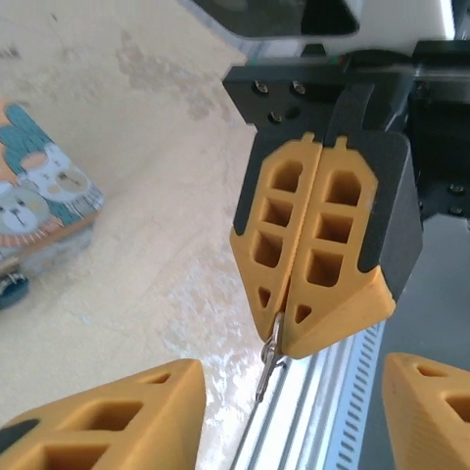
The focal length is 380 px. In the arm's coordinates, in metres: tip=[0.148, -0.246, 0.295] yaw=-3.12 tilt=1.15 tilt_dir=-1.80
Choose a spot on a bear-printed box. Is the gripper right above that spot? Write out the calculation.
Bear-printed box: at (39, 205)
Spot straight below the gripper: (109, 461)
Gap right in the picture ≈ -0.106 m
Gap up in the picture ≈ 0.159 m
Picture right, in the arm's axes = (cos(yaw), sin(yaw)) = (cos(-3.12), sin(-3.12)) = (-1.000, -0.022)
Picture up, in the arm's axes = (-sin(yaw), cos(yaw)) = (0.022, -1.000)
Move = gap right · picture right + gap up · picture up = -0.106 · (-1.000, -0.022) + 0.159 · (0.022, -1.000) = (0.109, -0.157) m
Target = tip + move = (0.148, -0.246) + (0.109, -0.157) = (0.257, -0.403) m
Distance to move = √(0.109² + (-0.157)²) = 0.191 m
Lined up (within 0.02 m)? 0.191 ≥ 0.02, so no
